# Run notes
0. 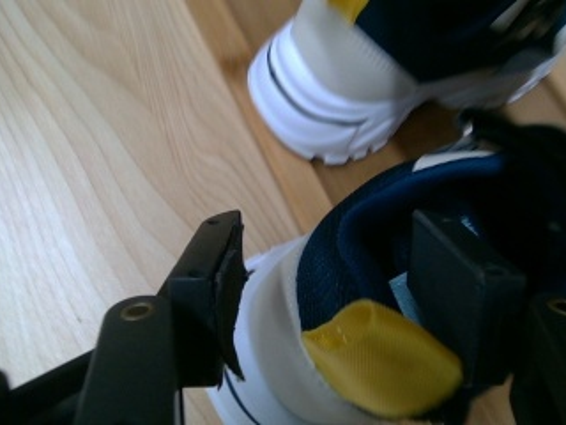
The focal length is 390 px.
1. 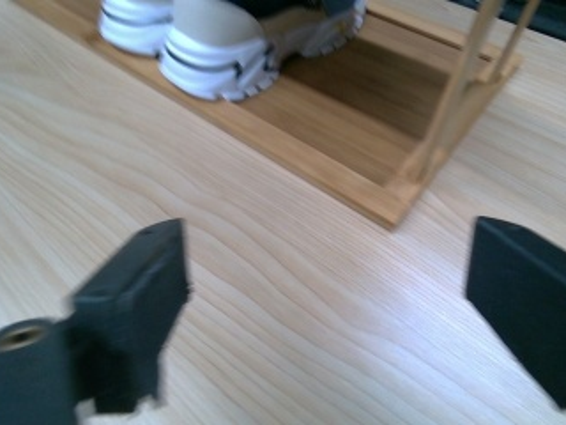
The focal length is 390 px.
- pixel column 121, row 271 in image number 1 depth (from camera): 7.0 centimeters
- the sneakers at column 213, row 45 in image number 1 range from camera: 27.5 centimeters
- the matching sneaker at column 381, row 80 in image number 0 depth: 16.8 centimeters
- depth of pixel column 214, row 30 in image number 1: 27.2 centimeters
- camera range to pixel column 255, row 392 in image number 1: 18.8 centimeters
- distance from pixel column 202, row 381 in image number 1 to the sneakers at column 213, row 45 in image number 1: 22.0 centimeters
